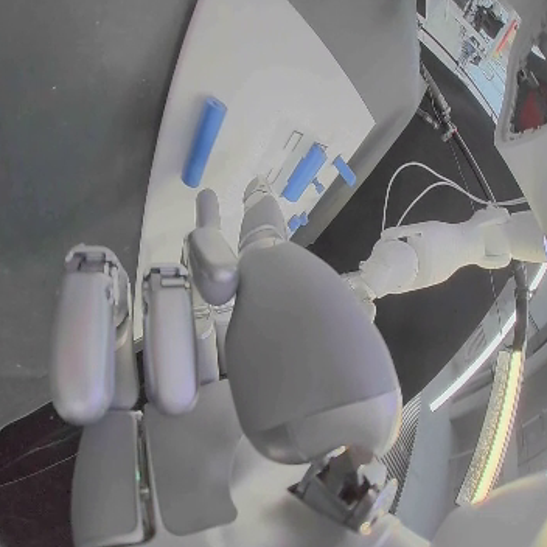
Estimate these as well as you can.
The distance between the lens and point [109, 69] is 5.6 cm.
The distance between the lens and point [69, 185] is 7.6 cm.
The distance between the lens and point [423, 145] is 58.9 cm.
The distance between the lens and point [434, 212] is 61.3 cm.
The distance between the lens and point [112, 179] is 9.8 cm.
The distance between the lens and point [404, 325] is 96.7 cm.
